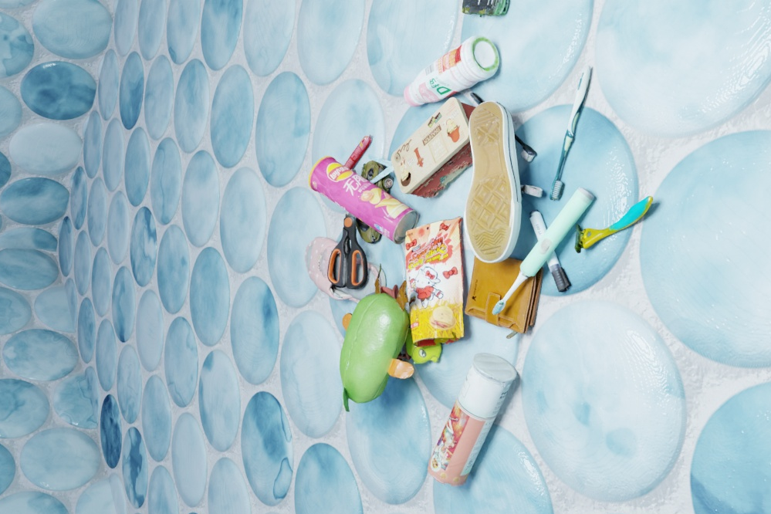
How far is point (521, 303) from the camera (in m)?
1.07
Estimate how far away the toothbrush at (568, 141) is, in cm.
99.7
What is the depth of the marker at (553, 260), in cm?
102.5
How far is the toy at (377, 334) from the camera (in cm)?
120.3
